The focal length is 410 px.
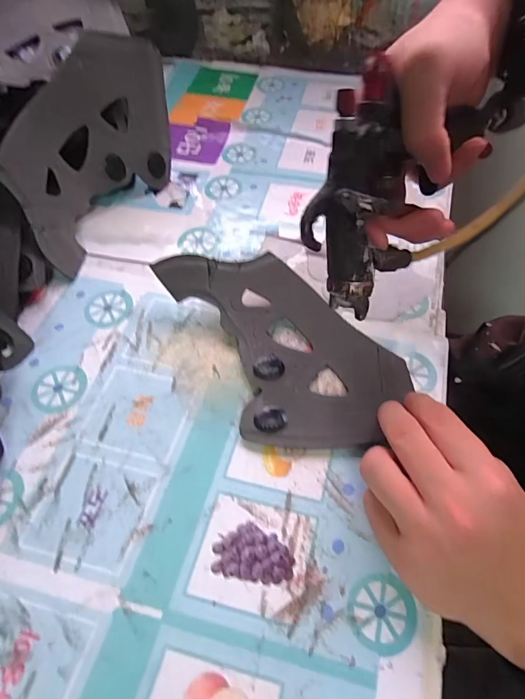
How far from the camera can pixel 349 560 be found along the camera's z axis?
0.246 meters

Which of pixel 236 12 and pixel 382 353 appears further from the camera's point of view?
pixel 236 12

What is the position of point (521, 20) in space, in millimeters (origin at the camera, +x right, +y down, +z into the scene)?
(160, -202, 236)

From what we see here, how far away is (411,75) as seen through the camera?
0.707 ft

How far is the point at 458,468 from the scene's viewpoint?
0.205 m

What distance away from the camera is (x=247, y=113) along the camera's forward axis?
52.6 cm

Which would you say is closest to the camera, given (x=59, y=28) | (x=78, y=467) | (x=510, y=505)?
(x=510, y=505)

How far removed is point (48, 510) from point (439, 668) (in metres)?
0.256

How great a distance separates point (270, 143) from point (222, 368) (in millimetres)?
308

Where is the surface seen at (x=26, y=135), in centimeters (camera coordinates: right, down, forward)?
(-19.7, -18.0, 36.4)

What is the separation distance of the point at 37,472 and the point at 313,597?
0.202m

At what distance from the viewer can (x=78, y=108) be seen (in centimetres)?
38.3

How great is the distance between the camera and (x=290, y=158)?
1.524 ft

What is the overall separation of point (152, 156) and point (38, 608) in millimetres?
398

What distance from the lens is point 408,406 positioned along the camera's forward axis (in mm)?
256

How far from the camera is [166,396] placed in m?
0.317

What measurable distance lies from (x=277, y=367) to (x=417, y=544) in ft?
0.507

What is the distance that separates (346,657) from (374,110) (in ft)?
1.005

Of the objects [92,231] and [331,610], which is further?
[92,231]

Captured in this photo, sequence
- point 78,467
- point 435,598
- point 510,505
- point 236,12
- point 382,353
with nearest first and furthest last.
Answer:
point 510,505 < point 435,598 < point 78,467 < point 382,353 < point 236,12

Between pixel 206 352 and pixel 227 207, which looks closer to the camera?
pixel 206 352

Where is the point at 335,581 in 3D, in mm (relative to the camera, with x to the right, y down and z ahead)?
(45, 141, 241)

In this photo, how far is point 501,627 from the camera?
0.214m
